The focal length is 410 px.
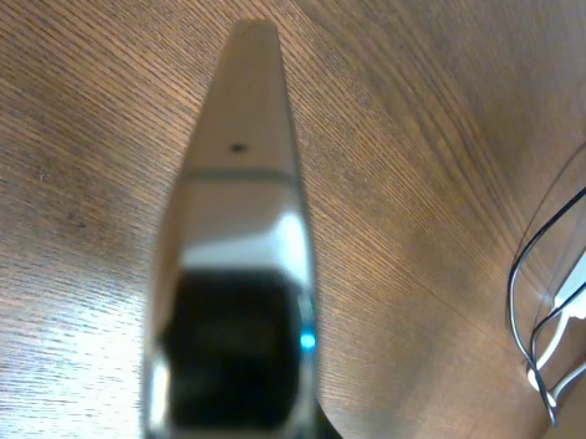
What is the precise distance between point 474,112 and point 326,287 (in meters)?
0.149

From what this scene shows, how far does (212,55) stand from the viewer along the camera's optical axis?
0.493 ft

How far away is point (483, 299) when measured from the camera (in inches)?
15.38

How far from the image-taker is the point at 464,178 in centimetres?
29.1

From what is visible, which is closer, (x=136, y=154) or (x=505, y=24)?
(x=136, y=154)

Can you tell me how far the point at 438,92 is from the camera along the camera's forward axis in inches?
9.47

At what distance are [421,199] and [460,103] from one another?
6.3 cm

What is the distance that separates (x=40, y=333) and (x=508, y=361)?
0.520 metres

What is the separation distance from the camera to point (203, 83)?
0.152 meters

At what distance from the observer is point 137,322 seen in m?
0.172

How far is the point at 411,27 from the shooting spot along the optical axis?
0.684 ft

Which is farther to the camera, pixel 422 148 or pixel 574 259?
pixel 574 259

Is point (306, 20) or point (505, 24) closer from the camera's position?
point (306, 20)

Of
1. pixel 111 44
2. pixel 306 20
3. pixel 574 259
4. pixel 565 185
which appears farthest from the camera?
pixel 574 259

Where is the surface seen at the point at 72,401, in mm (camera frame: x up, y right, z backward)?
(-78, -95, -165)

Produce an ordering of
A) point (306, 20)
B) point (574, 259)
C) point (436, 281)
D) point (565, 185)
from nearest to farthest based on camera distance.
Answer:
point (306, 20), point (436, 281), point (565, 185), point (574, 259)

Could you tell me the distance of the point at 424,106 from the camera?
0.779 ft

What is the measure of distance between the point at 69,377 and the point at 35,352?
0.020 m

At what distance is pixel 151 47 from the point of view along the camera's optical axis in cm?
13.6

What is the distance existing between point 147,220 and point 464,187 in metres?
0.227

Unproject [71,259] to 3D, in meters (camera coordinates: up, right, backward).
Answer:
(-0.015, -0.083, -0.144)

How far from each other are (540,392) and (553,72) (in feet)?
1.740

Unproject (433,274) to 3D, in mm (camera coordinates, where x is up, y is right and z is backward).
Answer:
(-41, 105, -314)
